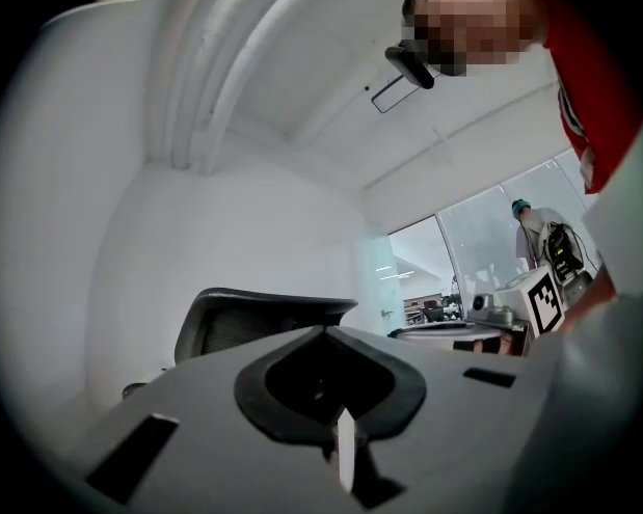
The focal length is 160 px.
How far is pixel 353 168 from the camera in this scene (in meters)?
2.483

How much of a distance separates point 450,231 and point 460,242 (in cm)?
25.0

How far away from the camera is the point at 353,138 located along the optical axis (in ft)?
6.546

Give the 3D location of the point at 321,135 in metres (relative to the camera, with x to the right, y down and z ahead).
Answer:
(-0.008, -1.759, 1.921)

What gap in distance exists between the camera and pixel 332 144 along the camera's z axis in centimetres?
207.4

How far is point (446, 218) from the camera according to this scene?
2.120m

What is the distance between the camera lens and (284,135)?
5.975 feet

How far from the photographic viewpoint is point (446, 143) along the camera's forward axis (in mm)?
1921

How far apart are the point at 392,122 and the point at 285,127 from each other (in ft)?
5.096

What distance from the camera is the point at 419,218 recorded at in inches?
92.00

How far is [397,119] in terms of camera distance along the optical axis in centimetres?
170.9

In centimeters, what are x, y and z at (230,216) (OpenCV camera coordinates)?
(-72.6, -31.9, 112.5)

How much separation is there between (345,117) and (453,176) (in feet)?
6.444

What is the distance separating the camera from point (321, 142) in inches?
79.68

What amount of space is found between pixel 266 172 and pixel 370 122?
5.524 ft

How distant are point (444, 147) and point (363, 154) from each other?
1.503m

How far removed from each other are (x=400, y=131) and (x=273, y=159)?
1.976m

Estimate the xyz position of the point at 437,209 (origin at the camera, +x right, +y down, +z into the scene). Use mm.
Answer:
(1898, -777, 2140)
